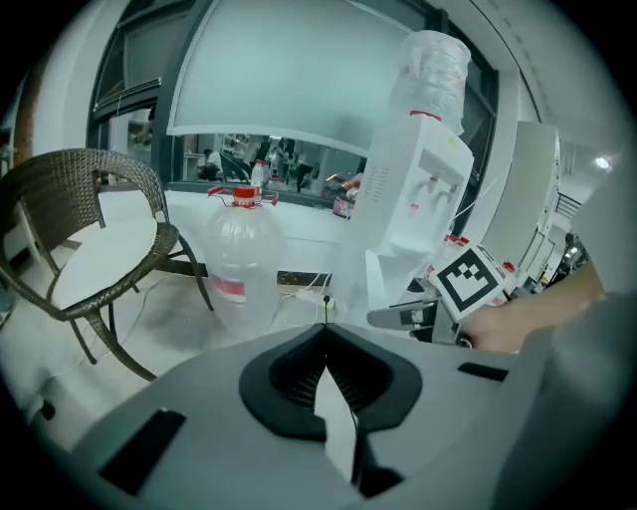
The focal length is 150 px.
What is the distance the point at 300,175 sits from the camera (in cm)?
96.1

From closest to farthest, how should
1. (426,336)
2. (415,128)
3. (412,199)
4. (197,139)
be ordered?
1. (426,336)
2. (415,128)
3. (412,199)
4. (197,139)

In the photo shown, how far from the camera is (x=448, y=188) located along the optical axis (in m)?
0.402

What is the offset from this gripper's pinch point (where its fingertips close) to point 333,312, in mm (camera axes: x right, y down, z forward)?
(58, 227, 574)

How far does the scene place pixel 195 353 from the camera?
1.250 feet

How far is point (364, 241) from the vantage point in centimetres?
53.6

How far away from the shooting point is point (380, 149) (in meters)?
0.452

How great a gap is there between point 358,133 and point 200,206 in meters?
1.004

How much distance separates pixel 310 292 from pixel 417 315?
60.7cm

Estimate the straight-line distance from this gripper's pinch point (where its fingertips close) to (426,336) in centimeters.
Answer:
17.5

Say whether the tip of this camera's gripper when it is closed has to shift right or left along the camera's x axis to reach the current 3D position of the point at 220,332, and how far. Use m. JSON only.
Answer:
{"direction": "left", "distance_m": 0.396}

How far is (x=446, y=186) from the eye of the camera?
39.8cm

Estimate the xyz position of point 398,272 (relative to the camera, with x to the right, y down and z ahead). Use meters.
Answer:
(0.314, 0.077, 0.558)

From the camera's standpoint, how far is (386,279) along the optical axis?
22.78 inches

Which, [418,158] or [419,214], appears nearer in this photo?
[418,158]

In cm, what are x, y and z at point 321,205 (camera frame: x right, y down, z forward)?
(1.3, -31.2, 95.6)

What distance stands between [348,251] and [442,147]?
505 mm

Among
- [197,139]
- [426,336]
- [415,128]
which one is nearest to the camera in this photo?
[426,336]

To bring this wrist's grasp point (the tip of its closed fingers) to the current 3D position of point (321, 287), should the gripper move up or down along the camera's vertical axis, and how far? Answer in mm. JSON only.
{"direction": "down", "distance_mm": 129}

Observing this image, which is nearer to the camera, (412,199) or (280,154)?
(412,199)

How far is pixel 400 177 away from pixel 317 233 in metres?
0.439

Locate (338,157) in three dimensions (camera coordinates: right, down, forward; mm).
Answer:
(130, -657, 927)

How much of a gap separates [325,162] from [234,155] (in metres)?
0.614

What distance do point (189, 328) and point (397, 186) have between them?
889mm

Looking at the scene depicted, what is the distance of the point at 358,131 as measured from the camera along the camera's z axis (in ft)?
2.612

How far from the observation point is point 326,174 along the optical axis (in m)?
0.990
